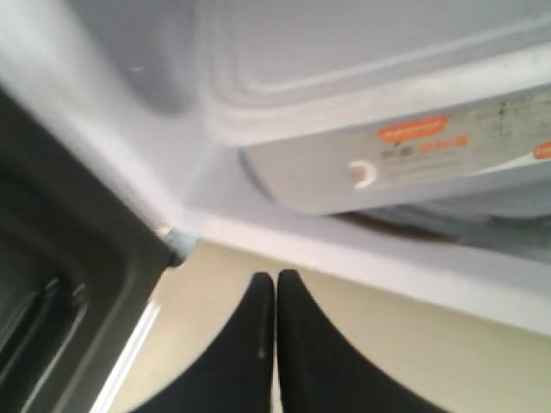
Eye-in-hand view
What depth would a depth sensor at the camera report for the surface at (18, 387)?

0.16m

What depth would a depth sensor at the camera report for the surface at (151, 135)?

0.18m

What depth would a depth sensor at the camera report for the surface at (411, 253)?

0.16m

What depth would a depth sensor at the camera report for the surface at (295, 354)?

0.08m

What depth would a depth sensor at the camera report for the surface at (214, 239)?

0.21m

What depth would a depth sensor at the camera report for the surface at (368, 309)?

0.21m

